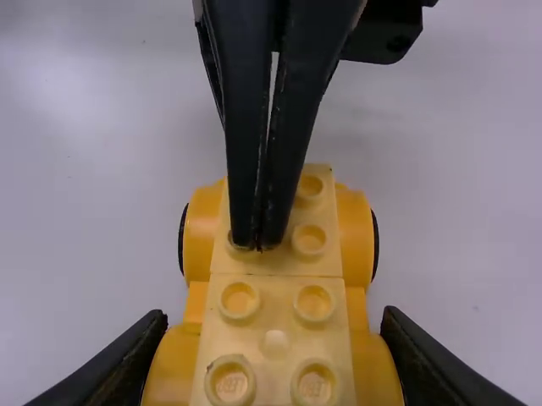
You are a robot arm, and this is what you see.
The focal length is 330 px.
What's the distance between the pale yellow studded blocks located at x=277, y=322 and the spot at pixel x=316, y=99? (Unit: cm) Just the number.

4.4

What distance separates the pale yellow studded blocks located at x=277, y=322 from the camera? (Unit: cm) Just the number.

6.5

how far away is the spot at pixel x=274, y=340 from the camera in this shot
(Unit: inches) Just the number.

2.5

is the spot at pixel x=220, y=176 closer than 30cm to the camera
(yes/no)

Yes.

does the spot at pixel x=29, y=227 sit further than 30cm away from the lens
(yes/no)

No.

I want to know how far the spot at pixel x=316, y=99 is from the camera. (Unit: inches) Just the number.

2.5

